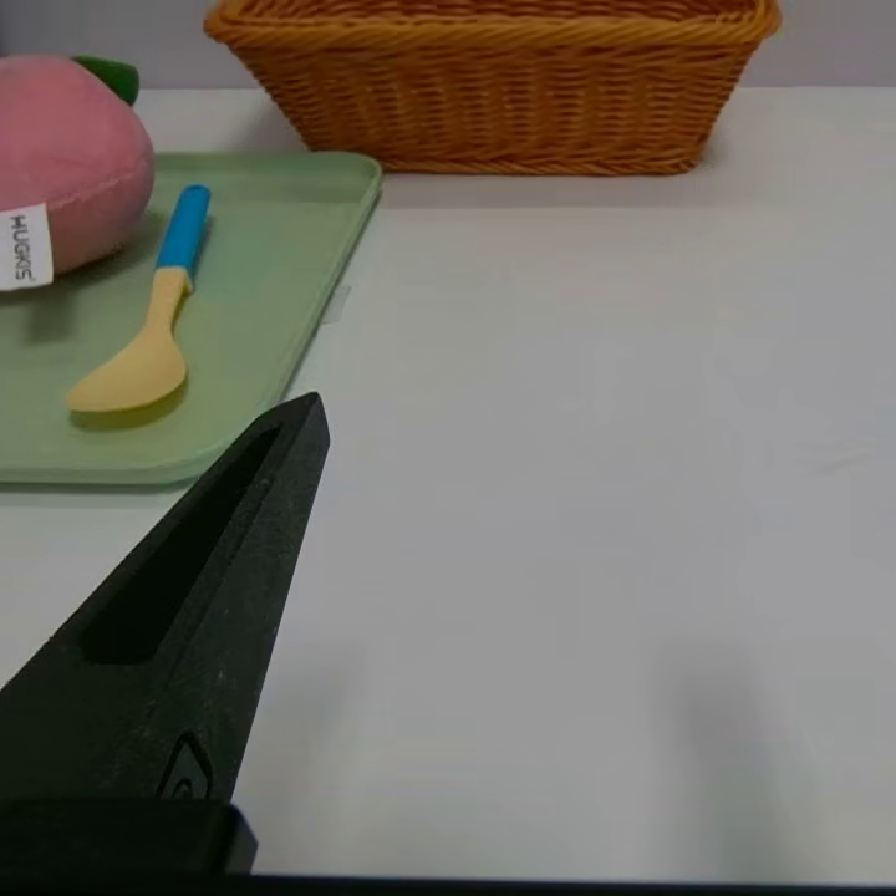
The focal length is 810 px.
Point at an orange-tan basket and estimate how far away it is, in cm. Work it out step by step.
Location: (495, 92)
Edges: (264, 88), (734, 88)
Size in the image = 734 - 264 = 470 px
True size ≈ 24.5 cm
Distance = focal length × true size / size in the image = 810 × 24.5 / 470 = 42.2 cm
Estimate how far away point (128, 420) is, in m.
0.29
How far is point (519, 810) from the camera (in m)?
0.18
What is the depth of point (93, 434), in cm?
28.7
